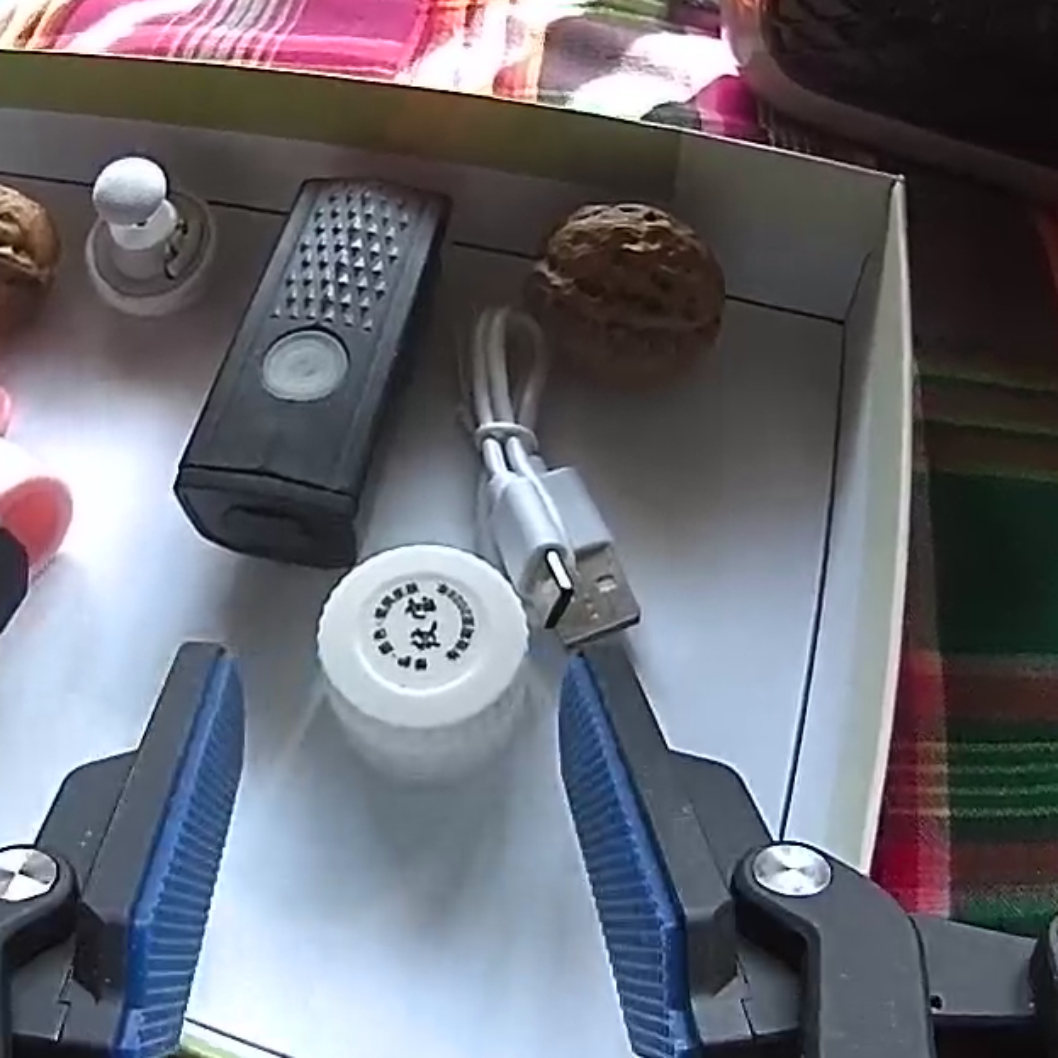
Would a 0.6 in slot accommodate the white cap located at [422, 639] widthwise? No
